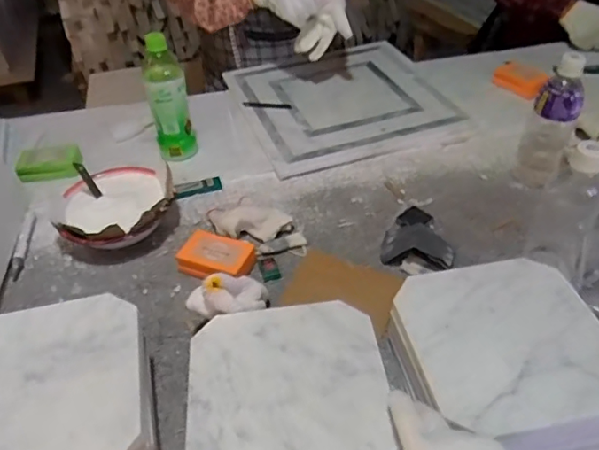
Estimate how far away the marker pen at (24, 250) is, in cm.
76.2
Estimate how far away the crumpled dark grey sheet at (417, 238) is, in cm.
73.1
